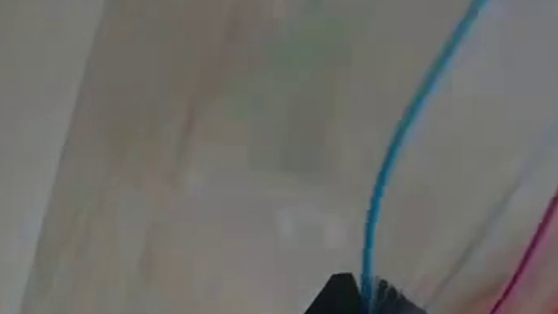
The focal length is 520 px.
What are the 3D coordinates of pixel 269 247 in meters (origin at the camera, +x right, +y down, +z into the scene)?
(-0.004, 0.042, 0.239)

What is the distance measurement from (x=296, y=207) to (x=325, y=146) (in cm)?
3.1

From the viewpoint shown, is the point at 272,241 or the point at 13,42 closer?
the point at 13,42

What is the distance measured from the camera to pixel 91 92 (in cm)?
21.9

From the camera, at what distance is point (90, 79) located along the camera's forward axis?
0.716ft

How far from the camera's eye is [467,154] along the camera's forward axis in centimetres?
24.4

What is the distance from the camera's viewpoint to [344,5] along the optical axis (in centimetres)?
22.6

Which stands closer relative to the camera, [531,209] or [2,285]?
[2,285]

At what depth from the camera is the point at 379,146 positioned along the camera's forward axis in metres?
0.238

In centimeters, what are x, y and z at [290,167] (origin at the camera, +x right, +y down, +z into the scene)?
(0.5, 0.5, 23.4)

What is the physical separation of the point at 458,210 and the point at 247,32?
129 millimetres

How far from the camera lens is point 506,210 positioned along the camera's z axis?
251mm

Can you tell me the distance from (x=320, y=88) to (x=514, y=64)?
0.092 m

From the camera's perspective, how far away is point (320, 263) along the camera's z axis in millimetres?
244

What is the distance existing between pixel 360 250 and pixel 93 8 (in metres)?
0.155

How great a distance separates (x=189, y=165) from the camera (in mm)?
229

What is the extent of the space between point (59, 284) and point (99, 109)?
79mm

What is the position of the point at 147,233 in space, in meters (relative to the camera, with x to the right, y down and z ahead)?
(-0.058, 0.034, 0.231)

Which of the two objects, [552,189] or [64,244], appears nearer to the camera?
[64,244]

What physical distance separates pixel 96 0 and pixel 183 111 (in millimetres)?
53

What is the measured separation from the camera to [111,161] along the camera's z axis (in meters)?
0.224
